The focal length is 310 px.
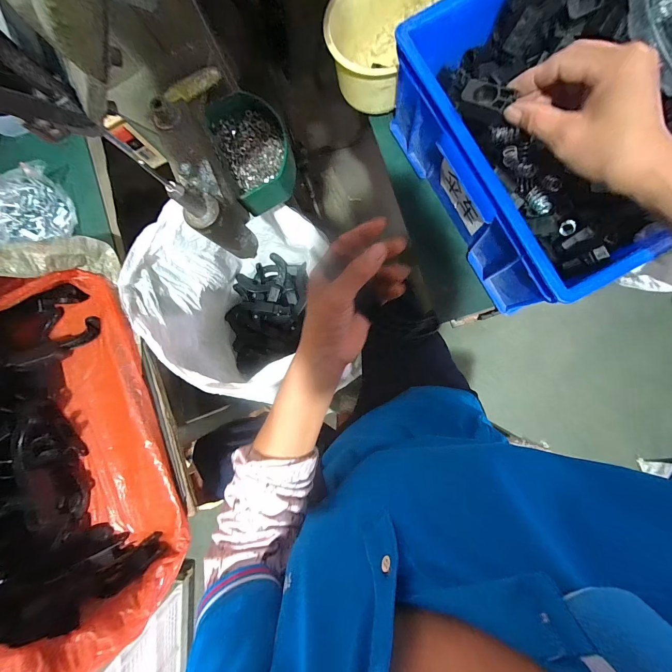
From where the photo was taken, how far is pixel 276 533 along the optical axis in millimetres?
296

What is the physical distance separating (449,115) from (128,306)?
0.48m

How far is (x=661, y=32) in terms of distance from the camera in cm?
27.6

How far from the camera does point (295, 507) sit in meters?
0.31

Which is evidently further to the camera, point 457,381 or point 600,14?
point 457,381

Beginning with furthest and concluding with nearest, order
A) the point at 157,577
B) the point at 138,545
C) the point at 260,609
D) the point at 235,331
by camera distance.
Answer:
the point at 235,331 → the point at 138,545 → the point at 157,577 → the point at 260,609

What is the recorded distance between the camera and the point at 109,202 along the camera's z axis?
49.2 centimetres

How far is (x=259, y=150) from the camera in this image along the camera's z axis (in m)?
0.41

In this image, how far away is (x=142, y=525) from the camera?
0.47 m

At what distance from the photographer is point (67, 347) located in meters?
0.47

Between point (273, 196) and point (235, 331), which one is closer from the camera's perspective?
point (273, 196)

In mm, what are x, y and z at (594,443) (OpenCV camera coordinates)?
(899, 373, 1075)

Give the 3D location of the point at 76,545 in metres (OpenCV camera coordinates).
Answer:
(-0.383, 0.310, 0.458)

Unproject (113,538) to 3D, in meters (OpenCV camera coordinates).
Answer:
(-0.330, 0.301, 0.459)

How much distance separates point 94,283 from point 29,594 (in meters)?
0.42

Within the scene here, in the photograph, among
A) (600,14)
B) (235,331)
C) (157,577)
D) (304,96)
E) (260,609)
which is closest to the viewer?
(260,609)

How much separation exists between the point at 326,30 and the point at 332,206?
0.73m

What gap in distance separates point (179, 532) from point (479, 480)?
43.6 centimetres

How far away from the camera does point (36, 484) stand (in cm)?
41.0

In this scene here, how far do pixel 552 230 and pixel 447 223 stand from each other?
0.13 metres

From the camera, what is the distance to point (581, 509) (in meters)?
0.19

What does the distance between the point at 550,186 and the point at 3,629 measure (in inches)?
33.24
